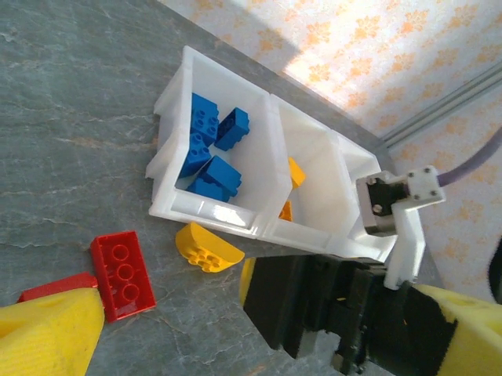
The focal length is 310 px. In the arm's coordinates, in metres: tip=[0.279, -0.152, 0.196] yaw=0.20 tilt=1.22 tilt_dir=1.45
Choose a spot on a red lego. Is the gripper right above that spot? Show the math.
Red lego: pixel (124, 285)
Spot straight below the gripper: (79, 366)
Gap right in the picture ≈ 0.011 m
Gap up in the picture ≈ 0.052 m
Picture right, in the arm's axes = (cos(yaw), sin(yaw)) = (cos(0.20), sin(0.20)) = (0.980, 0.199)
Picture up, in the arm's axes = (-sin(yaw), cos(yaw)) = (-0.199, 0.980)
Move = gap right * picture right + gap up * picture up = 0.011 * (0.980, 0.199) + 0.052 * (-0.199, 0.980) = (0.000, 0.053) m
Target = tip + move = (0.279, -0.152) + (0.000, 0.053) = (0.279, -0.099) m
Distance to move = sqrt(0.000^2 + 0.053^2) = 0.053 m
Lined up (within 0.02 m)? 0.053 >= 0.02, so no
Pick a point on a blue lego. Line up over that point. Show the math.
Blue lego: pixel (234, 127)
Spot straight below the gripper: (79, 366)
Gap right in the picture ≈ 0.086 m
Gap up in the picture ≈ 0.256 m
Picture right, in the arm's axes = (cos(yaw), sin(yaw)) = (cos(0.20), sin(0.20)) = (0.980, 0.199)
Picture up, in the arm's axes = (-sin(yaw), cos(yaw)) = (-0.199, 0.980)
Move = gap right * picture right + gap up * picture up = 0.086 * (0.980, 0.199) + 0.256 * (-0.199, 0.980) = (0.033, 0.268) m
Target = tip + move = (0.279, -0.152) + (0.033, 0.268) = (0.312, 0.116) m
Distance to move = sqrt(0.033^2 + 0.268^2) = 0.270 m
Already lined up (within 0.02 m)? 0.270 >= 0.02, so no
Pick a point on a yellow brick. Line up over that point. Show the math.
Yellow brick: pixel (205, 250)
Spot straight below the gripper: (79, 366)
Gap right in the picture ≈ 0.070 m
Gap up in the picture ≈ 0.096 m
Picture right, in the arm's axes = (cos(yaw), sin(yaw)) = (cos(0.20), sin(0.20)) = (0.980, 0.199)
Picture up, in the arm's axes = (-sin(yaw), cos(yaw)) = (-0.199, 0.980)
Move = gap right * picture right + gap up * picture up = 0.070 * (0.980, 0.199) + 0.096 * (-0.199, 0.980) = (0.049, 0.108) m
Target = tip + move = (0.279, -0.152) + (0.049, 0.108) = (0.328, -0.044) m
Distance to move = sqrt(0.049^2 + 0.108^2) = 0.119 m
Already lined up (within 0.02 m)? 0.119 >= 0.02, so no
